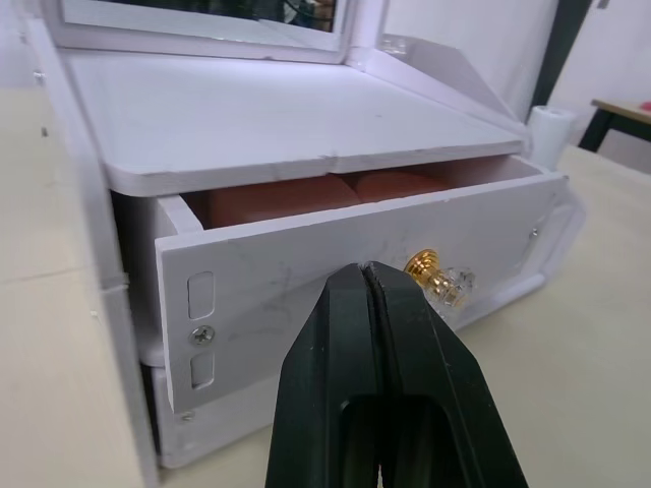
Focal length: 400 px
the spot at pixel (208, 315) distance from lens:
3 inches
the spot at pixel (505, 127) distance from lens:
7 inches
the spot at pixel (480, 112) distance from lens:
8 inches
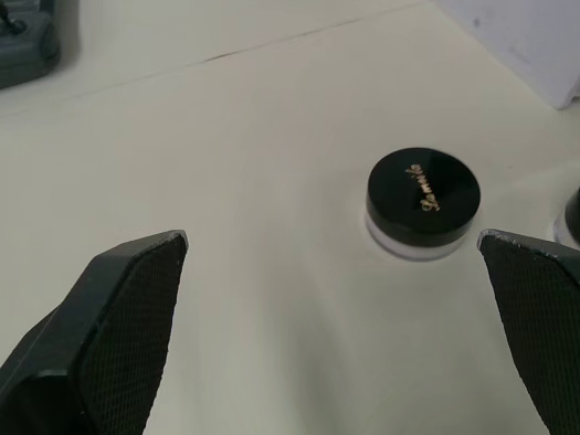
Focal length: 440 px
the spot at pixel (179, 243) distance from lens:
4 inches
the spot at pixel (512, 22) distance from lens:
11 inches
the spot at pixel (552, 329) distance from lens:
3 inches
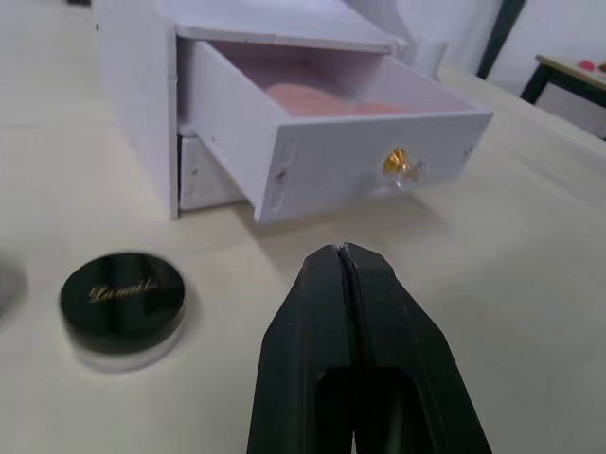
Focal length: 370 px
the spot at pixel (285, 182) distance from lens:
7 inches
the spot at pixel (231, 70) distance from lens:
7 inches
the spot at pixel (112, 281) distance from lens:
7 inches
